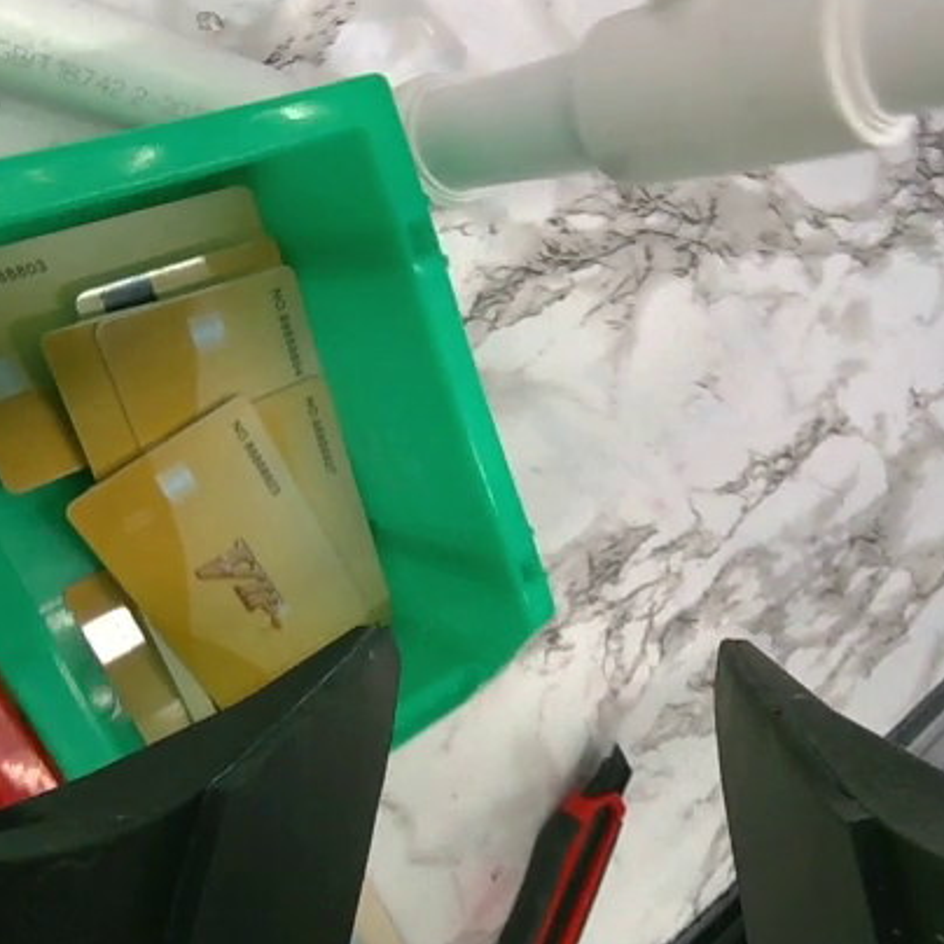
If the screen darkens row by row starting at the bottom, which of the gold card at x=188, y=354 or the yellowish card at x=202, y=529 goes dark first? the yellowish card
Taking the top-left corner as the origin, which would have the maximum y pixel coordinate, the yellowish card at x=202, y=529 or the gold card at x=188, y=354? the yellowish card
